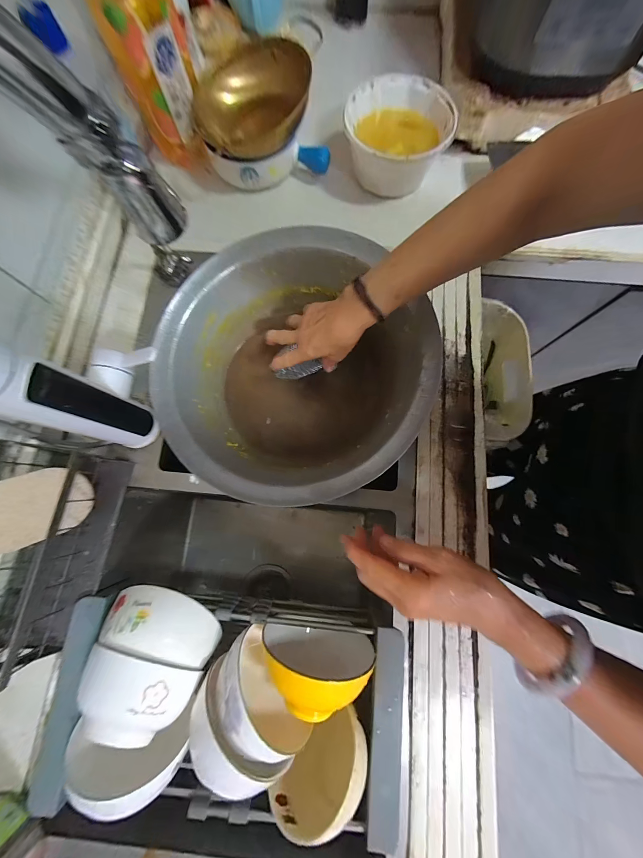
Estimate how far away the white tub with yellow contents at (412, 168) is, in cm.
46.8
